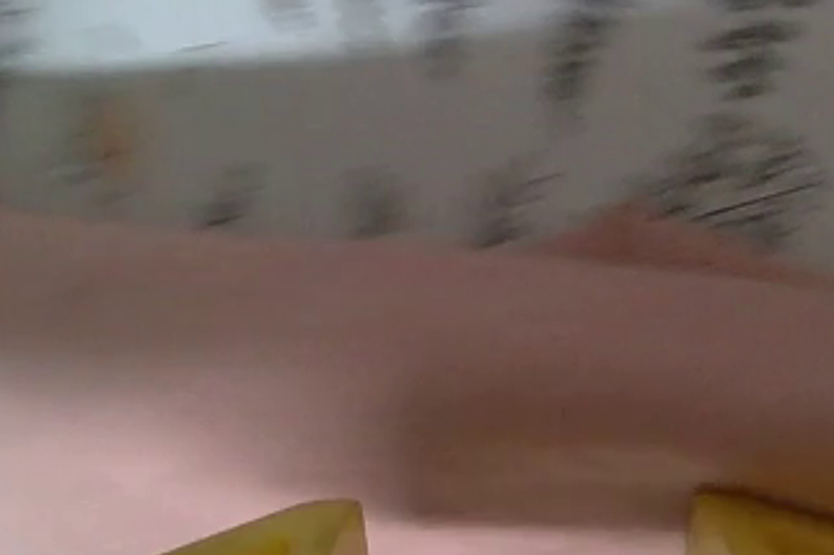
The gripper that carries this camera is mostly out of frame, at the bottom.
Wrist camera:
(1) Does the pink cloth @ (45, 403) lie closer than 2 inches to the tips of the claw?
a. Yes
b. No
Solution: b.
